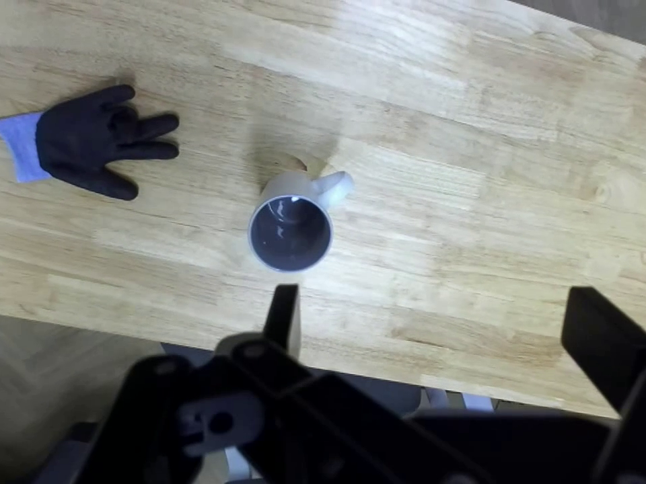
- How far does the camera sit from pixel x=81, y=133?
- Approximately 21.7in.
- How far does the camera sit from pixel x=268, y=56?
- Approximately 21.6in.
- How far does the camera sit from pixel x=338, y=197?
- Approximately 19.9in.
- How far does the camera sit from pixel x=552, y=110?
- Approximately 23.1in.
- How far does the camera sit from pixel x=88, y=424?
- Approximately 54.9in.
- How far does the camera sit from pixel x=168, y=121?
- Approximately 22.0in.
